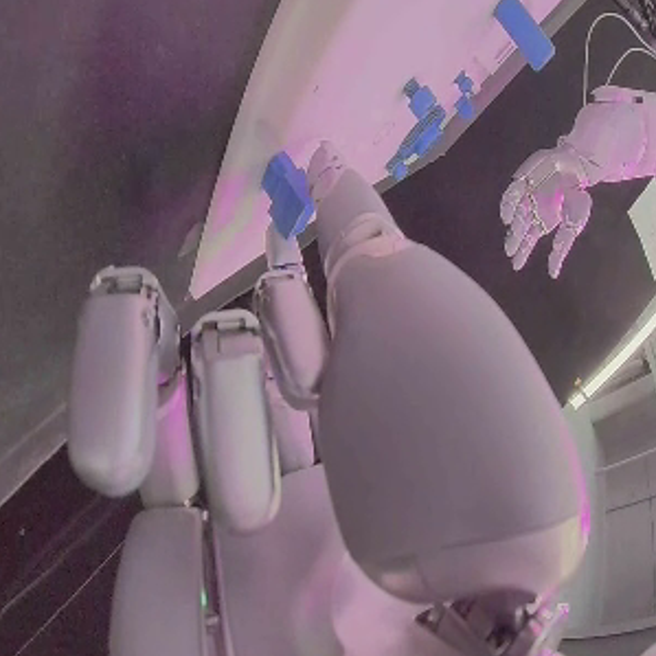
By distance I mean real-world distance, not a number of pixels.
How far is it from point 611,341 over to point 613,389? Reply in plain English.
Somewhere around 179.7cm.
Please verify whether the lens is less than 20cm from point 457,29.
yep
Along the viewing direction, how far away is point 400,91? Reply in plain English.
The depth is 12.6cm.
